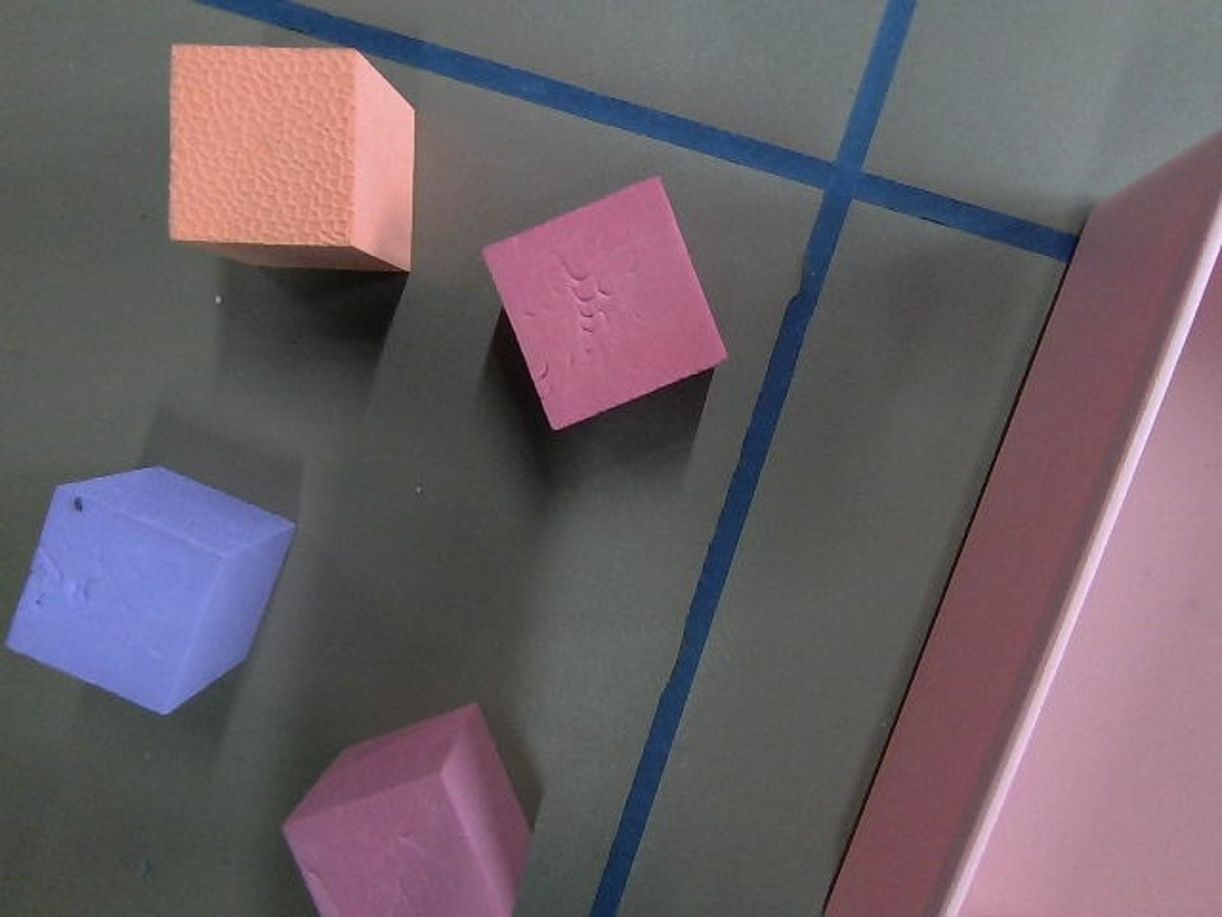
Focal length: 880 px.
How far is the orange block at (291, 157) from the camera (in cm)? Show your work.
Actual span ≈ 8.2 cm
Endpoints: (170, 154), (413, 161)
Apparent span = sqrt((413 - 170)^2 + (161 - 154)^2) = 243 px
Distance from the camera = focal length * actual span / apparent span = 880 * 8.2 / 243 = 29.7 cm
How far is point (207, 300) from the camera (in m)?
0.341
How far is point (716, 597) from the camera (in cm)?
34.1
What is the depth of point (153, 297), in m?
0.342
